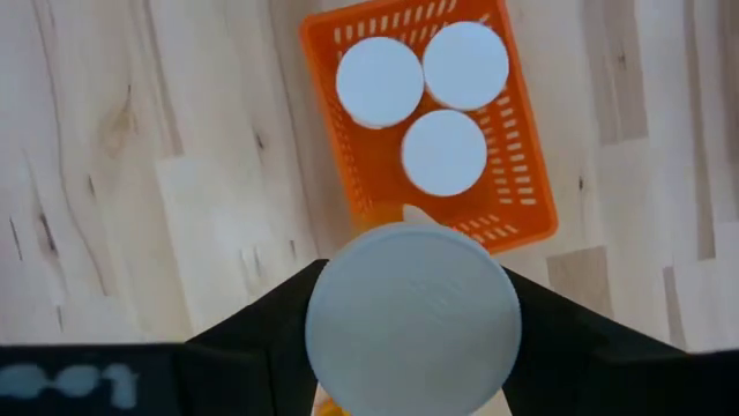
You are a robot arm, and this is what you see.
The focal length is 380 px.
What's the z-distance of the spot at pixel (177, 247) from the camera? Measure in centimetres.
Looks like 25.9 cm.
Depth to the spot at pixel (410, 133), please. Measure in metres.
That's 0.194 m.
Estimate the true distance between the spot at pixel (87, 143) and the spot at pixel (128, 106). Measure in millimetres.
About 38 mm.
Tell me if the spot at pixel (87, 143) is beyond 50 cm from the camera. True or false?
False.
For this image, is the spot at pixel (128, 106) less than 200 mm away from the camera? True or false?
False.
